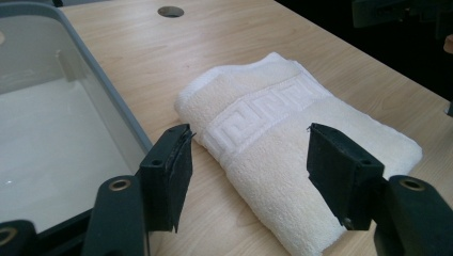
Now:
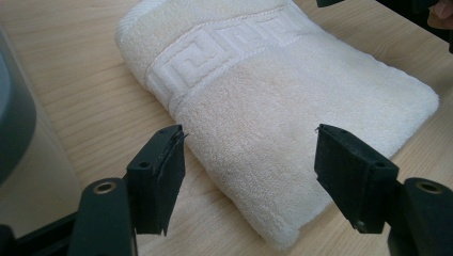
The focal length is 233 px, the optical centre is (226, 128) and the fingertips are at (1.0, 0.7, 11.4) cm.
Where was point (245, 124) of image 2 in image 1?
[280, 175]
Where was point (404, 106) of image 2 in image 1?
[394, 158]
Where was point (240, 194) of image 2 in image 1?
[279, 226]
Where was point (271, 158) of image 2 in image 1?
[300, 200]
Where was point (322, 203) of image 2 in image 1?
[337, 232]
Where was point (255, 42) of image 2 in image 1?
[281, 109]
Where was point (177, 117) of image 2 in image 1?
[228, 168]
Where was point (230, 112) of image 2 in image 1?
[268, 166]
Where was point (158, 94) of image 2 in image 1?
[211, 149]
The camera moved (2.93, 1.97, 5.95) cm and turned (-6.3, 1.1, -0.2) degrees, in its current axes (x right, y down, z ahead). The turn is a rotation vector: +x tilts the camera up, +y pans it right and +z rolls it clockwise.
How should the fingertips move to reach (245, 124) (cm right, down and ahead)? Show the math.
Match in image 1: (280, 175)
Lens distortion: small
With the camera's turn undone = (280, 175) rotated by (6.3, -1.1, 0.2) degrees = (274, 149)
Disparity in x = 274 - 245 = 29 px
Pixels from centre = 274 - 226 = 48 px
Depth = (focal length * move right - pixels from centre * move ahead) / disparity = (233 * 2.93 - 48 * 5.95) / 29 = (682.69 - 285.6) / 29 = 397.09 / 29 = 13.7 cm
Right of the camera = (x - centre x) * depth / focal length = (245 - 226) * 13.7 / 233 = 1.1 cm
Down from the camera = (y - centre y) * depth / focal length = (124 - 128) * 13.7 / 233 = -0.2 cm
Offset = (right, down, depth) - fingertips = (1.1, -0.2, 13.7) - (1.0, 0.7, 11.4) = (0.1, -0.9, 2.3) cm
Between the fingers? no
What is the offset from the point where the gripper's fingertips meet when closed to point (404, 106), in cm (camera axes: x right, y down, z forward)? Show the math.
Match in image 1: (394, 158)
Lens distortion: small
With the camera's turn undone = (394, 158) rotated by (6.3, -1.1, 0.2) degrees = (386, 133)
Disparity in y = 133 - 106 = 27 px
Pixels from centre = 133 - 128 = 5 px
Depth = (focal length * move down - pixels from centre * move ahead) / disparity = (233 * 1.97 - 5 * 5.95) / 27 = (459.01 - 29.75) / 27 = 429.26 / 27 = 15.9 cm
Right of the camera ~ 12.3 cm
Down from the camera ~ -1.5 cm
Offset = (right, down, depth) - fingertips = (12.3, -1.5, 15.9) - (1.0, 0.7, 11.4) = (11.3, -2.2, 4.5) cm
Between the fingers? no
